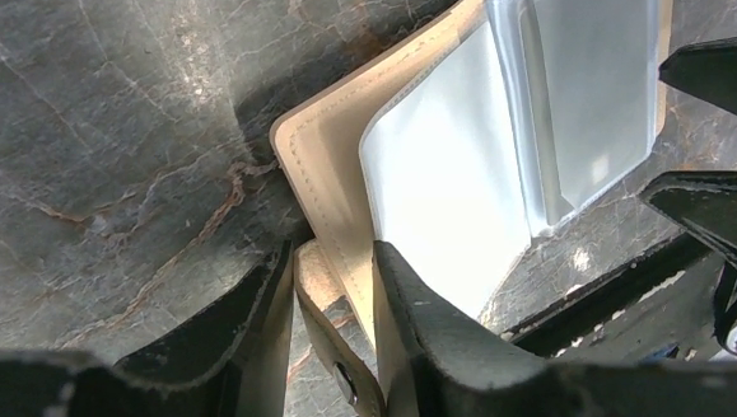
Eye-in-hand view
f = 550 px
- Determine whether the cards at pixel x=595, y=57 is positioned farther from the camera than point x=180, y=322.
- yes
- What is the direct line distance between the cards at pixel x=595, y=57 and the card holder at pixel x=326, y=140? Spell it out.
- ten centimetres
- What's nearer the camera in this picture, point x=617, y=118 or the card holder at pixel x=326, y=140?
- the card holder at pixel x=326, y=140
